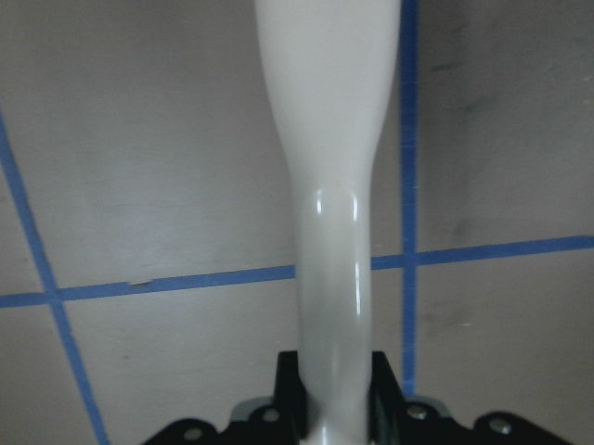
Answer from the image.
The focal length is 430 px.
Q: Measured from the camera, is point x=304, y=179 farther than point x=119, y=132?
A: No
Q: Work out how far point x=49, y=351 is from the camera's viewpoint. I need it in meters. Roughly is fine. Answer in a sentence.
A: In this image, the depth of point x=49, y=351 is roughly 0.31 meters.
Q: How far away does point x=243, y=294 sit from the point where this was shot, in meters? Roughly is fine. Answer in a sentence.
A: In this image, the depth of point x=243, y=294 is roughly 0.30 meters.
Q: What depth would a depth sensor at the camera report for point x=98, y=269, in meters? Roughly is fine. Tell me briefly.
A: Judging by eye, point x=98, y=269 is 0.29 meters from the camera.
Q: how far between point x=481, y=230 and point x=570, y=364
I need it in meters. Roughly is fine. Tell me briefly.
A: As the crow flies, point x=481, y=230 to point x=570, y=364 is 0.14 meters.
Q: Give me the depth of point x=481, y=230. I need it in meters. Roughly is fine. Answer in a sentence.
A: The estimated depth of point x=481, y=230 from the camera is 0.28 meters.
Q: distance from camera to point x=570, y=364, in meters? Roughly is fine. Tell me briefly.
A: Point x=570, y=364 is at a depth of 0.32 meters.
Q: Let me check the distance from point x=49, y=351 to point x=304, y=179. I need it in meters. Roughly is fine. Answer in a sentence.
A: The actual distance between point x=49, y=351 and point x=304, y=179 is close to 0.28 meters.
